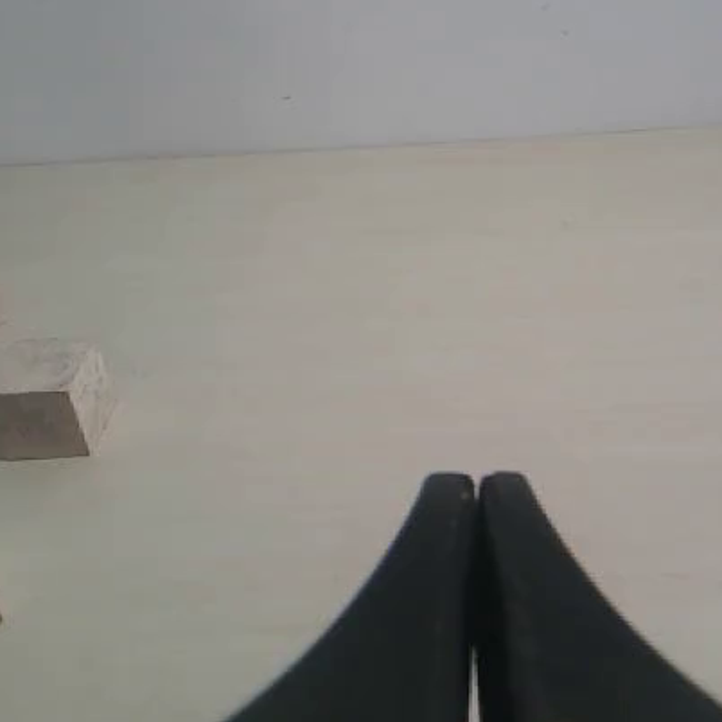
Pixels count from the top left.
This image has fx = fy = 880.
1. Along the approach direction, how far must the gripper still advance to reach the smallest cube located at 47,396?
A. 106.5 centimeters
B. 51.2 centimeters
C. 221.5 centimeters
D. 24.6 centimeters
D
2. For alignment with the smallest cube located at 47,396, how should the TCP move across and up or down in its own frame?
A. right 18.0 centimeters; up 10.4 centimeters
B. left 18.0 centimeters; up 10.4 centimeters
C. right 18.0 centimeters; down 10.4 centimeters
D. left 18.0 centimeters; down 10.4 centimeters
D
